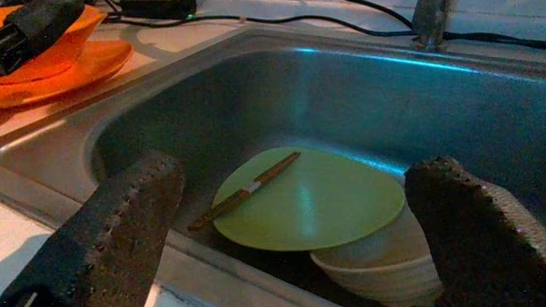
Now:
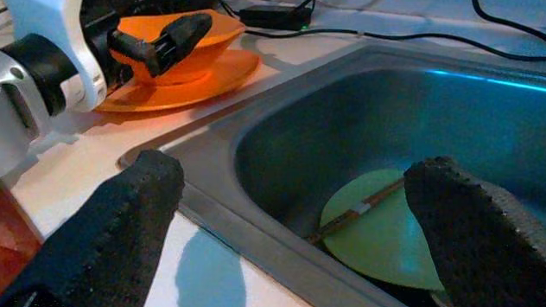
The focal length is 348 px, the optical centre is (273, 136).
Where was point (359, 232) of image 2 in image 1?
[250, 210]
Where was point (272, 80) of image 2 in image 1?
[146, 68]
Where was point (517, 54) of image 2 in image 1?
[378, 30]
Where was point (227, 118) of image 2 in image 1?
[89, 110]
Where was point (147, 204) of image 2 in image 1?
on the gripper
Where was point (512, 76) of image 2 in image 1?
[372, 50]
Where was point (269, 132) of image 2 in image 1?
[139, 121]
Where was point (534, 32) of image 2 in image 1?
[386, 10]
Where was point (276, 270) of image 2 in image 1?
hidden
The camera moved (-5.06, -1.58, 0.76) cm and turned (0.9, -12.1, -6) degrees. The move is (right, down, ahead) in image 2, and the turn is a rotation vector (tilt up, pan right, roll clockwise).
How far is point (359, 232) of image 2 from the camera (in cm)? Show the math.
In image 1: (250, 210)
Lens distortion: small
With the camera's turn undone = (250, 210) rotated by (-0.9, 12.1, 6) degrees = (316, 217)
Disparity in x = 316 - 359 = -43 px
Pixels from centre = 316 - 273 = 43 px
Depth = (focal length · move right - pixels from centre · move ahead) / disparity = (348 · (-5.06) - 43 · 0.76) / (-43) = (-1760.88 - 32.68) / (-43) = -1793.56 / (-43) = 41.7 cm
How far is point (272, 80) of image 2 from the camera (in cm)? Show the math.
In image 1: (146, 68)
Lens distortion: small
With the camera's turn undone = (146, 68) rotated by (-0.9, 12.1, 6) degrees = (231, 68)
Disparity in x = 231 - 272 = -41 px
Pixels from centre = 231 - 273 = -42 px
Depth = (focal length · move right - pixels from centre · move ahead) / disparity = (348 · (-5.06) - (-42) · 0.76) / (-41) = (-1760.88 - (-31.92)) / (-41) = -1728.96 / (-41) = 42.2 cm
